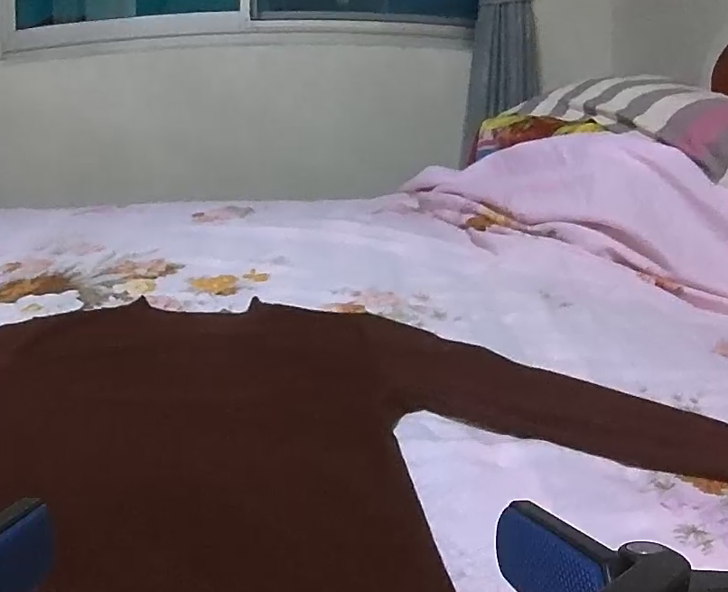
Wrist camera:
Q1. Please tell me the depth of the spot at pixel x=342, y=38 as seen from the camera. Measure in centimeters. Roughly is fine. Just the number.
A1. 207

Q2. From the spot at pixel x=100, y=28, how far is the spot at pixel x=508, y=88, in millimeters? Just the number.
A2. 1327

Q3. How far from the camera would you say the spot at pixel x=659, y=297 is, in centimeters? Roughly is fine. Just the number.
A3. 87

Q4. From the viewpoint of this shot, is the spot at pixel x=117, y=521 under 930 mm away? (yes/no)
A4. Yes.

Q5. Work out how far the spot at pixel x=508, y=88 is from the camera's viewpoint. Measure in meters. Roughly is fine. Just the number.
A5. 2.04

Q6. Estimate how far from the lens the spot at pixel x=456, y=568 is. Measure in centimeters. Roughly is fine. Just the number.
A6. 38

